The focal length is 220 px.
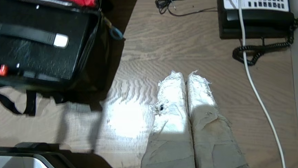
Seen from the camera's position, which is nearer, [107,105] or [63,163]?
[63,163]

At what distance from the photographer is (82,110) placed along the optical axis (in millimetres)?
663

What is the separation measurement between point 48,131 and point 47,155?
26.9 centimetres

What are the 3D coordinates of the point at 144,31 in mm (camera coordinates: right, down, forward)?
(-11, -161, 701)

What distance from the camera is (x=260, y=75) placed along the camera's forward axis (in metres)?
0.644

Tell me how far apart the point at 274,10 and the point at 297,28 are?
0.085 m

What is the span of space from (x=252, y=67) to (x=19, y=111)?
683 mm

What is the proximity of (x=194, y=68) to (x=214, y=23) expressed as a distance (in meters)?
0.160

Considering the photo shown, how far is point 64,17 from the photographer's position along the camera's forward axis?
0.561 m

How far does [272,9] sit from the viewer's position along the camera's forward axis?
2.087 ft

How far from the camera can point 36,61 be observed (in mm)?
543

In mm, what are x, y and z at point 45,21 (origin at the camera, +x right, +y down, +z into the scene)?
(-249, -151, 563)

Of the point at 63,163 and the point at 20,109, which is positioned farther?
the point at 20,109

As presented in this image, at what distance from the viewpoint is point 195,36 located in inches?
26.96

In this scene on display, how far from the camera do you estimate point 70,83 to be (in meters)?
0.517

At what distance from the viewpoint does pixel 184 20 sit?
69.8 cm

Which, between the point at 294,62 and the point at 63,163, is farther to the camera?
the point at 294,62

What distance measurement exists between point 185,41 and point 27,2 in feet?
1.413

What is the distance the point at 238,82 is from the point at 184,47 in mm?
196

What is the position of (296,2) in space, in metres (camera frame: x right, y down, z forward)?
(0.437, -0.242, 0.630)

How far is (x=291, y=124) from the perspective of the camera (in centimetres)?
60.9
